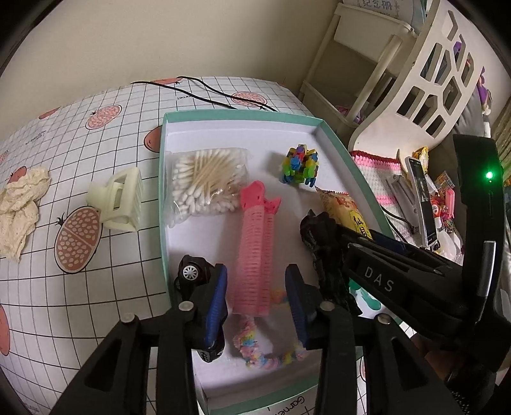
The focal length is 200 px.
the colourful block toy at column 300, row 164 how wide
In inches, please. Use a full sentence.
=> From the image, the width of the colourful block toy at column 300, row 164 is estimated at 1.5 inches.
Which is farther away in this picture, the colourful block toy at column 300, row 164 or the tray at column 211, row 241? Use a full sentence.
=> Given the colourful block toy at column 300, row 164 and the tray at column 211, row 241, the farther one from the lens is the colourful block toy.
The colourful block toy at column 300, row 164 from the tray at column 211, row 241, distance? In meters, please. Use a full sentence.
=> The vector from the colourful block toy at column 300, row 164 to the tray at column 211, row 241 has a length of 0.116 meters.
